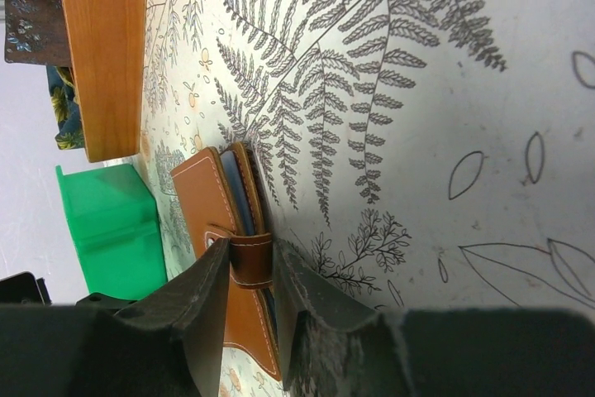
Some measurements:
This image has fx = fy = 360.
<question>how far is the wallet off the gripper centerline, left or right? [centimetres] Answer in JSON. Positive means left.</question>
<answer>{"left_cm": 1.6}</answer>
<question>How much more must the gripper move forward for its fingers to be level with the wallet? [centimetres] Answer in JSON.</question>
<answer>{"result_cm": 2.4}</answer>
